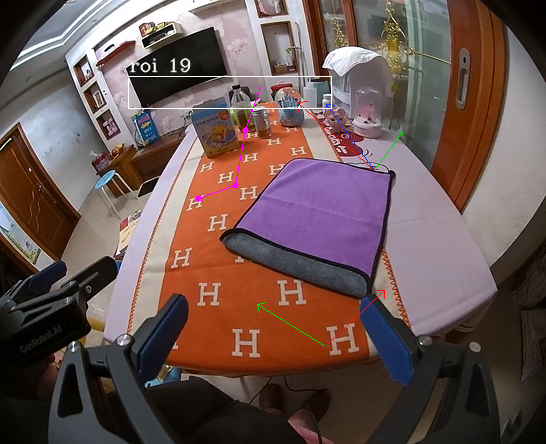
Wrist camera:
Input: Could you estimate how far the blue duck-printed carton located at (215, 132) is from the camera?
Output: 60.7 cm.
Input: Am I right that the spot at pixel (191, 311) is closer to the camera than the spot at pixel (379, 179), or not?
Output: Yes.
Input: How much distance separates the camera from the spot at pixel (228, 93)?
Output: 189.4 cm.
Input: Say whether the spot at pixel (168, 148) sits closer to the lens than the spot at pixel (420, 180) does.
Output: No.
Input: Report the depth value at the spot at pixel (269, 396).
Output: 73.6 cm.
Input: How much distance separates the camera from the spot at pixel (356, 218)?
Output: 40.1 cm.
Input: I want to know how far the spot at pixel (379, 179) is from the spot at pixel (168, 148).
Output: 222.7 cm.
